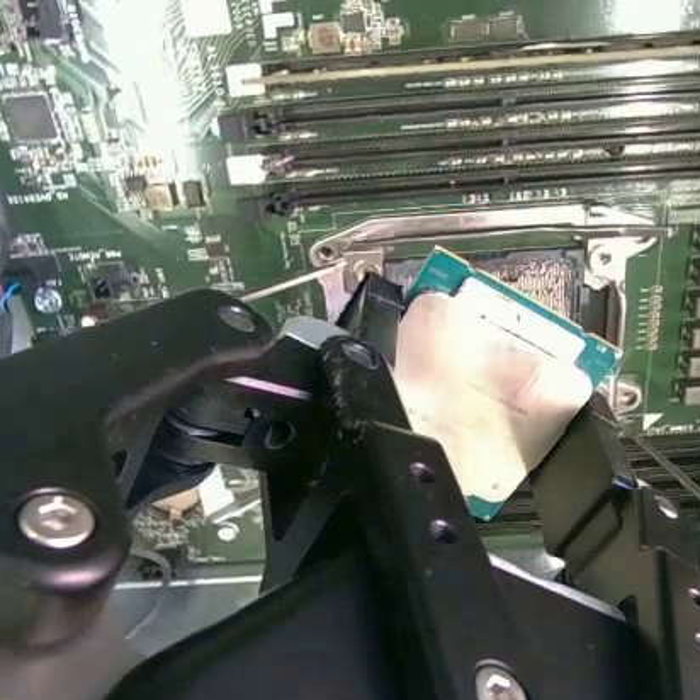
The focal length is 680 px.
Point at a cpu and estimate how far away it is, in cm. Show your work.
Pixel: (496, 398)
Edge pixels: (397, 346), (556, 437)
Size in the image = √((556 - 397)² + (437 - 346)²) = 183 px
True size ≈ 4.1 cm
Distance from the camera = focal length · true size / size in the image = 680 · 4.1 / 183 = 15.2 cm
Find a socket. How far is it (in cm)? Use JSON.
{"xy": [544, 272], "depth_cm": 20.2}
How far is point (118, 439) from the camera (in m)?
0.081
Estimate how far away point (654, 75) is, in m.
0.178
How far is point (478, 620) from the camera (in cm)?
7.1
